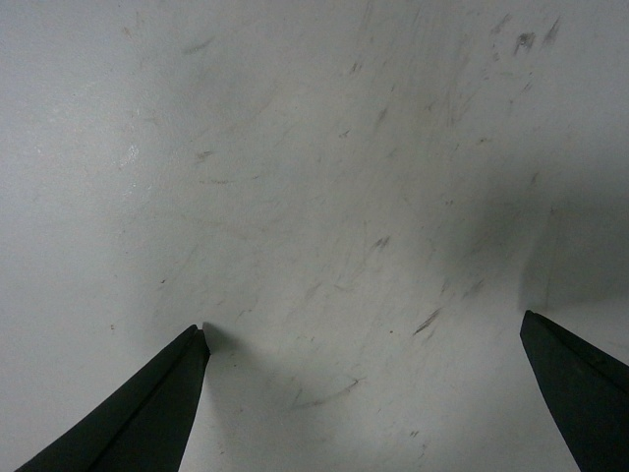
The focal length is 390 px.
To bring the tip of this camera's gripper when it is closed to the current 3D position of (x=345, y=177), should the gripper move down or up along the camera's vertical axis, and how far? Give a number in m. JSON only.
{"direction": "up", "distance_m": 0.038}

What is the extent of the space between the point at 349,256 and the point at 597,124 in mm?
68

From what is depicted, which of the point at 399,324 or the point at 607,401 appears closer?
the point at 607,401

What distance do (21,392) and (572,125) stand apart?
6.08 inches

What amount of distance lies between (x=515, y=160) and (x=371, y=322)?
53 mm

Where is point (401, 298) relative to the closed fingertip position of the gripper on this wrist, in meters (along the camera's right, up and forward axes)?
(0.014, 0.008, 0.001)

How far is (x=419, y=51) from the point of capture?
0.294ft

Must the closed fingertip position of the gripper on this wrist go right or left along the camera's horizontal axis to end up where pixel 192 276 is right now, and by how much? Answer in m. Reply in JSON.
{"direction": "left", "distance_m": 0.038}

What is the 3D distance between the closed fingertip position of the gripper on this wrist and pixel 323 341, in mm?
7

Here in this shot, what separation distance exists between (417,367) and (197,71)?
9.2cm

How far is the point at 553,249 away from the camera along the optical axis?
0.326 feet

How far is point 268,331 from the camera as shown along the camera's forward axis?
0.10 meters

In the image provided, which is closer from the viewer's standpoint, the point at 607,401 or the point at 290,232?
the point at 607,401

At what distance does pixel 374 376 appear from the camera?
0.10 meters

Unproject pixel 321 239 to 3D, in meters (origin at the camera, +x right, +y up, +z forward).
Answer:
(0.002, 0.000, 0.097)

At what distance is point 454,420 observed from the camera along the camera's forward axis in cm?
10.8

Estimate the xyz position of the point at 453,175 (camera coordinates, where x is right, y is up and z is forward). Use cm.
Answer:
(3.4, 1.6, 9.5)

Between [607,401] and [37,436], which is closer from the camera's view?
[607,401]

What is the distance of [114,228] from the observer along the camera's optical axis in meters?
0.09

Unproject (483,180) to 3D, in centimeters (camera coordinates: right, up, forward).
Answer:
(4.1, 1.5, 9.5)

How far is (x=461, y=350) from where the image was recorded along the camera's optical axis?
0.343 ft

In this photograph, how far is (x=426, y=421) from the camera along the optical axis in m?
0.11

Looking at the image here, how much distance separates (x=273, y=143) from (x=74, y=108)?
1.82 inches

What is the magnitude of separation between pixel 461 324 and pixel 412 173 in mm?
42

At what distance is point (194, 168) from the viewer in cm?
9.3
